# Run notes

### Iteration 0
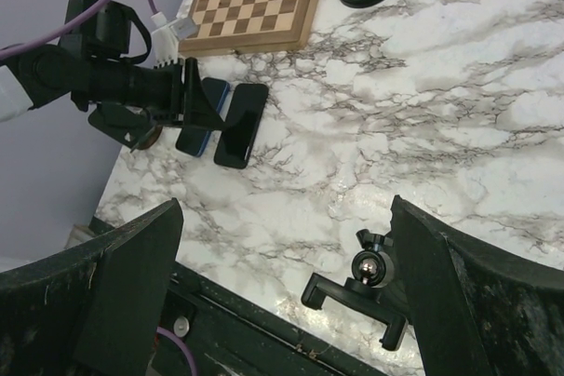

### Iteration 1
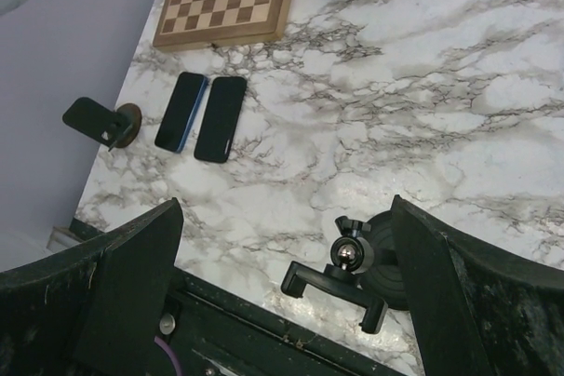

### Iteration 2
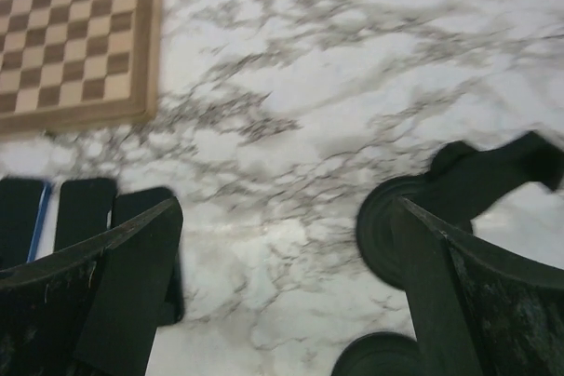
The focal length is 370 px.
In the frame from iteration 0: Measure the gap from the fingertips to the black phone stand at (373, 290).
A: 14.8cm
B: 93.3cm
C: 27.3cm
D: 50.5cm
A: 14.8cm

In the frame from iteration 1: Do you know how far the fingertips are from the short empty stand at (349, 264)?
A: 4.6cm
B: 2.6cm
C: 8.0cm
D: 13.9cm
D: 13.9cm

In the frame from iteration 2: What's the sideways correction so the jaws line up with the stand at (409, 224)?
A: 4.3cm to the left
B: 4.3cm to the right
B: 4.3cm to the right

